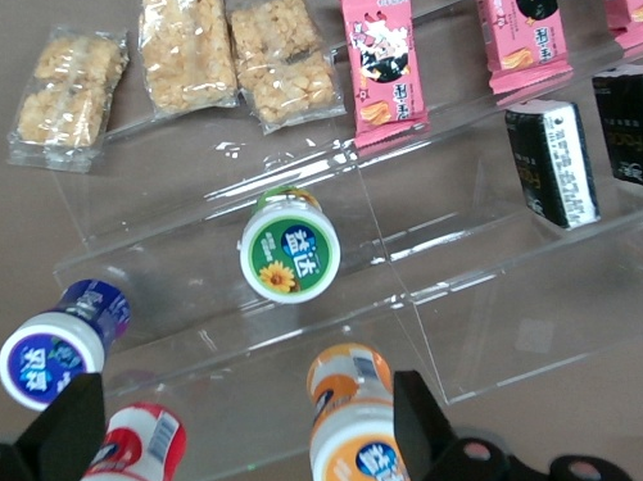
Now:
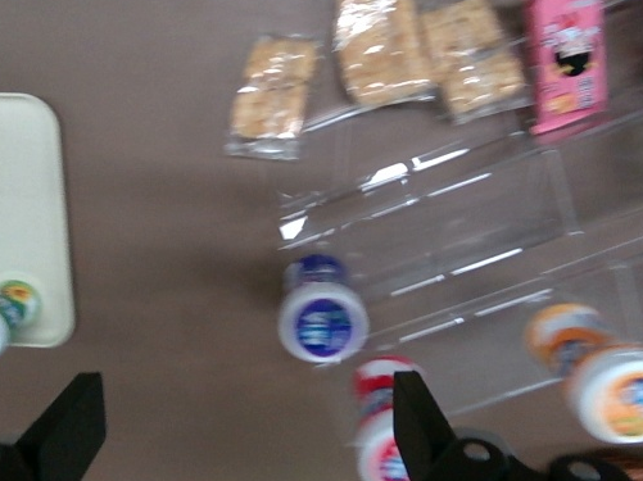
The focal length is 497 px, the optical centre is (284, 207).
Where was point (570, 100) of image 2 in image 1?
[384, 110]
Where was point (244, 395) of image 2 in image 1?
hidden
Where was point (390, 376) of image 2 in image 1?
[126, 429]
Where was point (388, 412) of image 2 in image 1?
[87, 478]
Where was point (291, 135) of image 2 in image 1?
[82, 143]
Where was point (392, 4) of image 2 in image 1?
[194, 0]
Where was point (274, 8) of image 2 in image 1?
[75, 2]
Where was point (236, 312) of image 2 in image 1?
hidden
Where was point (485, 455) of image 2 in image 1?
on the gripper
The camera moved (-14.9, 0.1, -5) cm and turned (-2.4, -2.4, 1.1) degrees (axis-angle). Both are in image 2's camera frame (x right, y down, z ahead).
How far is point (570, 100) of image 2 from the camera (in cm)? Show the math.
Match in image 1: (384, 110)
Lens distortion: small
With the camera's turn undone = (384, 110) rotated by (2.4, 2.4, -1.1) degrees = (405, 85)
Parallax in x = 405 - 570 = -165 px
Pixels from centre = 405 - 284 = 121 px
Depth = (focal length × move right - pixels from centre × move ahead) / parallax = (497 × (-14.9) - 121 × (-5)) / (-165) = (-7405.3 - (-605)) / (-165) = -6800.3 / (-165) = 41.2 cm
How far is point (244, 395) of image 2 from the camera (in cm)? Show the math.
Match in image 1: hidden, so can't triangulate
Depth ≈ 54.5 cm
